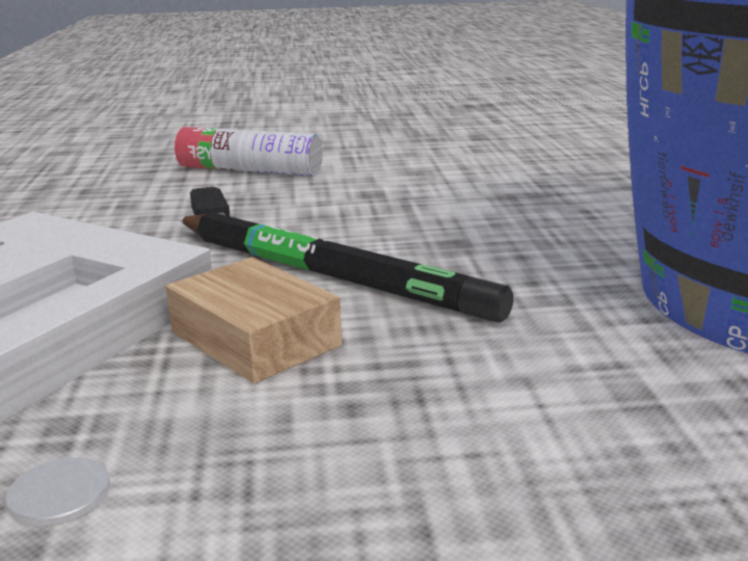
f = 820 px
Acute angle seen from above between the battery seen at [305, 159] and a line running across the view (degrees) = 18
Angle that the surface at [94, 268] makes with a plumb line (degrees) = 0
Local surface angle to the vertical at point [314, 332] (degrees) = 0
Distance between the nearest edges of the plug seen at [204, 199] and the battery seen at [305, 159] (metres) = 0.035
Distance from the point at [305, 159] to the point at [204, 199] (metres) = 0.058
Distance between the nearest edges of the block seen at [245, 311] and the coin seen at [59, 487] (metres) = 0.042
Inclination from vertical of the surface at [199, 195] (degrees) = 89
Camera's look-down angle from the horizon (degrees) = 24
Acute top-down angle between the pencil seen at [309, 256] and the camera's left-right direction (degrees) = 36
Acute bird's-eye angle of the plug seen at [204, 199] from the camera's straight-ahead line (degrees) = 17
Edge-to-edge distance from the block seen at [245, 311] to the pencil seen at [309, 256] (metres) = 0.023
